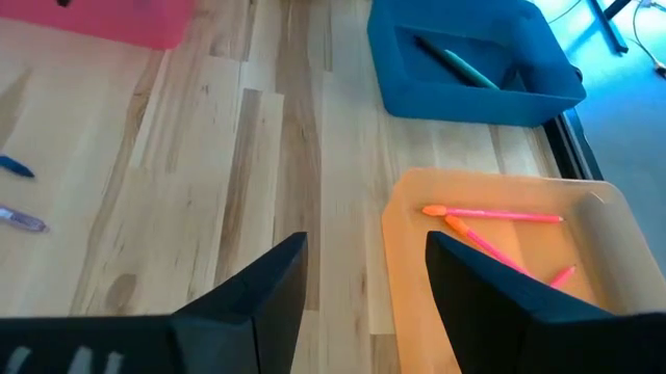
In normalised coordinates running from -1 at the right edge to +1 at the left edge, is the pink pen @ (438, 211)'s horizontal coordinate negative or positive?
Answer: negative
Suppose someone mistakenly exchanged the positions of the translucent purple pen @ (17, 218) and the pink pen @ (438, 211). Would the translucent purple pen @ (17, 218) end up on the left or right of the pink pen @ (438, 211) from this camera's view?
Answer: right
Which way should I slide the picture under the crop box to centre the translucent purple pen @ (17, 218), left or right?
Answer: right
